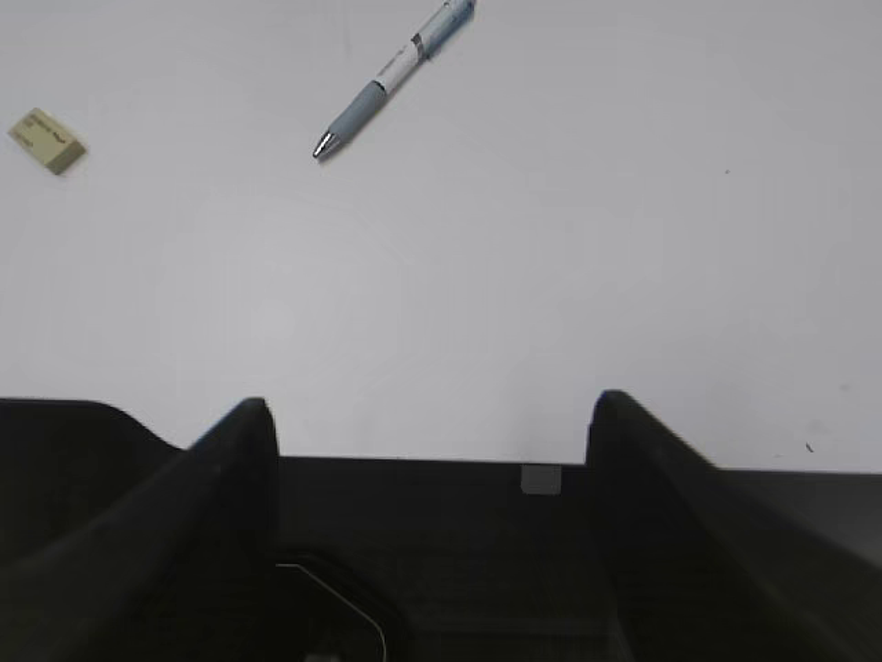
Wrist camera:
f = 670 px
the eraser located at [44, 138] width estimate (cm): 2
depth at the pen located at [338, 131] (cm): 36
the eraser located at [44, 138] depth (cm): 36
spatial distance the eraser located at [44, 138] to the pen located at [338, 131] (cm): 15
